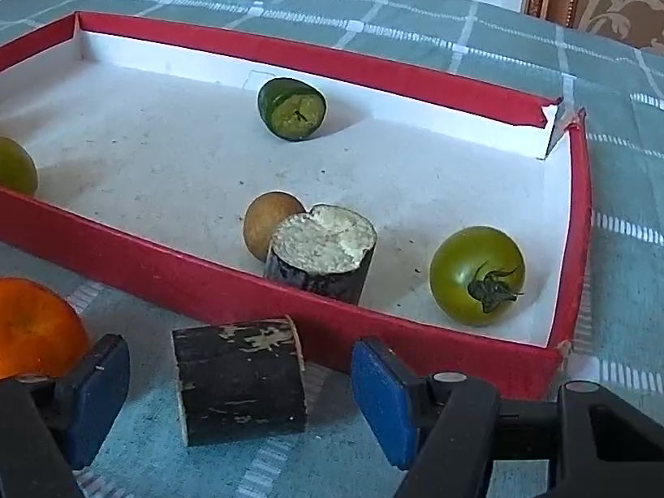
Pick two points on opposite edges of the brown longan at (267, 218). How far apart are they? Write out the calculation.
True size ≈ 2.4 cm
Edge pixels: (246, 246), (287, 193)
Apparent size = √((287 − 246)² + (246 − 193)²) = 67 px
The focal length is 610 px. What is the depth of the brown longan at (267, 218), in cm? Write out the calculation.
Distance from the camera = focal length × true size / apparent size = 610 × 2.4 / 67 = 21.9 cm
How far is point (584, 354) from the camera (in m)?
0.190
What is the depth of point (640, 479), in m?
0.057
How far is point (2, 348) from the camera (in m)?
0.149
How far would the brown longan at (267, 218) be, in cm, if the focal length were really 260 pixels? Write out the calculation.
Distance from the camera = focal length × true size / apparent size = 260 × 2.4 / 67 = 9.3 cm
